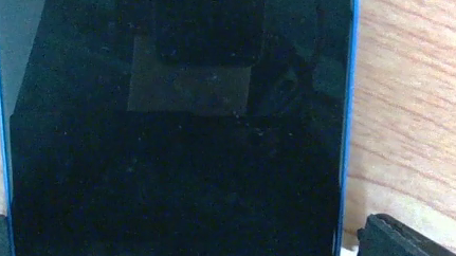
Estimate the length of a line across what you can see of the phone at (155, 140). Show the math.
Actual size ≈ 7.3 cm
Edges: (2, 140), (347, 140)
Apparent size = 347 - 2 = 345 px
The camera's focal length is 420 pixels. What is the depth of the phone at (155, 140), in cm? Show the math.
Depth = focal length · actual size / apparent size = 420 · 7.3 / 345 = 8.9 cm
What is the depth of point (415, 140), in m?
0.094
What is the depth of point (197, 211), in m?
0.088
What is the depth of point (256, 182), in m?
0.088
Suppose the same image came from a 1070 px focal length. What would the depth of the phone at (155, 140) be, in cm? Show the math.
Depth = focal length · actual size / apparent size = 1070 · 7.3 / 345 = 22.6 cm
